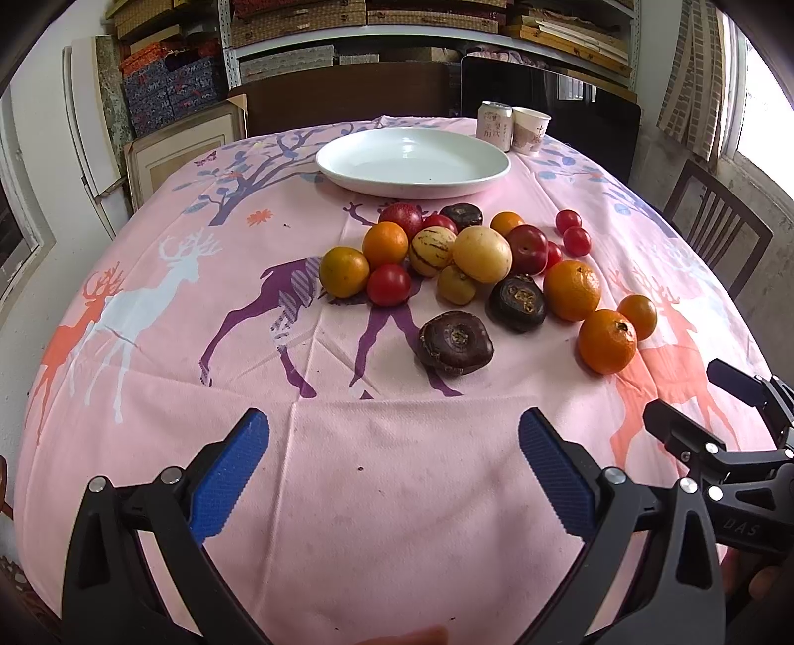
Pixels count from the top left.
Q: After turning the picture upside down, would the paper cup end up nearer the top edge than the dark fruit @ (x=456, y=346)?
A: no
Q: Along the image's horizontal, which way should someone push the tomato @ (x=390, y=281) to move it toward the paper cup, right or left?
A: right
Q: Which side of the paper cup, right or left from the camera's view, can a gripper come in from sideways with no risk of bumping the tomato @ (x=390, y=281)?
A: right
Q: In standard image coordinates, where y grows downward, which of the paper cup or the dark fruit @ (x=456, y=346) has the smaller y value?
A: the paper cup
